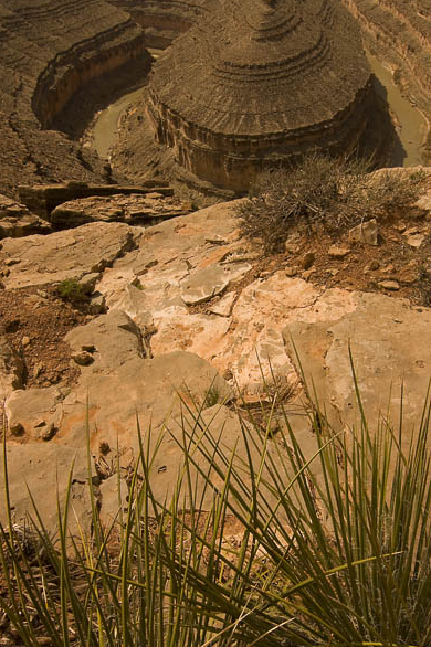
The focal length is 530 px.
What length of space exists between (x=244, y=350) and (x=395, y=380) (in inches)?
44.8

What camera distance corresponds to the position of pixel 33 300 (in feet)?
13.9

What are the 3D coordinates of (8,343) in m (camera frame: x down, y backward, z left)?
(0.14, -3.56, 1.40)

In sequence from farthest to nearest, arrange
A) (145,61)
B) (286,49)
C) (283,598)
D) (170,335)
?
(145,61), (286,49), (170,335), (283,598)

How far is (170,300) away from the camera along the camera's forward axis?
4419mm

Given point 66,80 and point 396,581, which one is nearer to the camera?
point 396,581

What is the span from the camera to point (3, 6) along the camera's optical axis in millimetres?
25635

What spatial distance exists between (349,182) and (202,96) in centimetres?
1454

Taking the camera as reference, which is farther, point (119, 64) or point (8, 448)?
point (119, 64)

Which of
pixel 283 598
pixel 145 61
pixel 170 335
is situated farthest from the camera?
pixel 145 61

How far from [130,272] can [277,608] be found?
13.4ft

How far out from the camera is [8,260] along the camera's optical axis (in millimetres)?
5633

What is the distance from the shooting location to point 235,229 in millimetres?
5381

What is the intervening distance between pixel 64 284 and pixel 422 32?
26632 millimetres

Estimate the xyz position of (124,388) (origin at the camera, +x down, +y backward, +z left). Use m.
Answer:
(0.39, -3.14, 0.55)

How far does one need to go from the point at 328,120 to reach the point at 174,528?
1746 centimetres

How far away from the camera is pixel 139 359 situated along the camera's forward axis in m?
3.45

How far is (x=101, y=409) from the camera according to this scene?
2.98 m

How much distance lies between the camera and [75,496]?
2.22 metres

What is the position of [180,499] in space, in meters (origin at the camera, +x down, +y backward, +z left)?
(0.75, -2.20, 0.15)

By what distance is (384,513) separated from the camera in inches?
57.4

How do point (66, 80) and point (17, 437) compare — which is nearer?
point (17, 437)

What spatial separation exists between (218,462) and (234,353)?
4.30 ft
